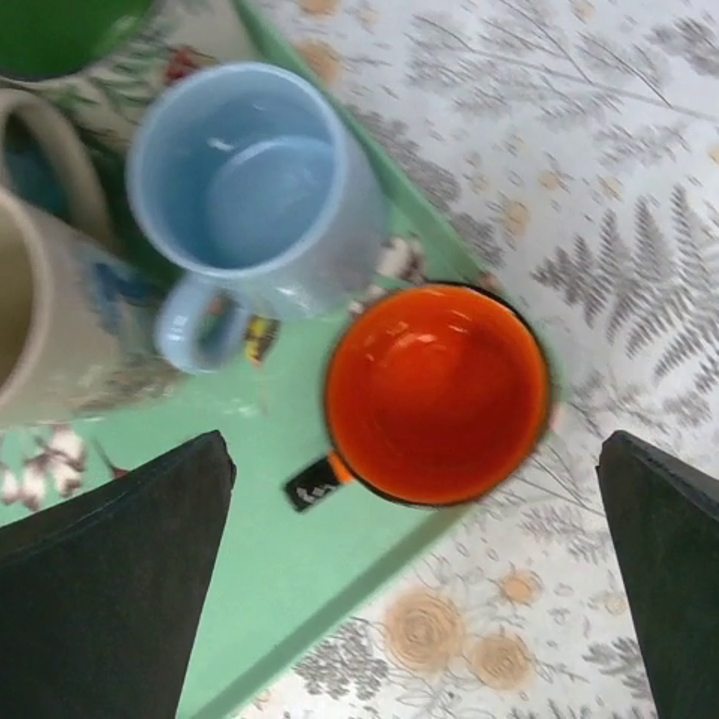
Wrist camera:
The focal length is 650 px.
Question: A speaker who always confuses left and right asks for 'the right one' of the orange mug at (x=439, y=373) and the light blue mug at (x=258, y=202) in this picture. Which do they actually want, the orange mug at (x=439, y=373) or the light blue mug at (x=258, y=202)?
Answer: The light blue mug.

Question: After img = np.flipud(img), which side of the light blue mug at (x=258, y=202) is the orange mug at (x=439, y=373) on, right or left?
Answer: Right.

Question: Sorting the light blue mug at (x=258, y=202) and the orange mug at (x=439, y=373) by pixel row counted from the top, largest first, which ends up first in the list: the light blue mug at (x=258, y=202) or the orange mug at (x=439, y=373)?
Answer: The orange mug.

